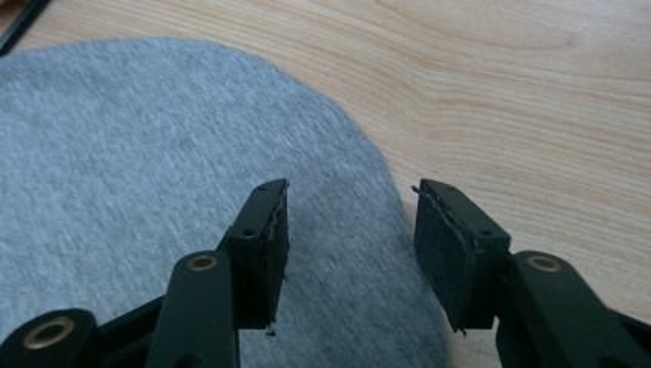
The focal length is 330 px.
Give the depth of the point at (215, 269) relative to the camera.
6.3 centimetres
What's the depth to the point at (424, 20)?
14.3 centimetres
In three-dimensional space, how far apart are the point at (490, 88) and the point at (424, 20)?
4.1 centimetres
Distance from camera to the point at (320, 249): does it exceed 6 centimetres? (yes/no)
Yes
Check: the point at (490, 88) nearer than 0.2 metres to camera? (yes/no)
Yes
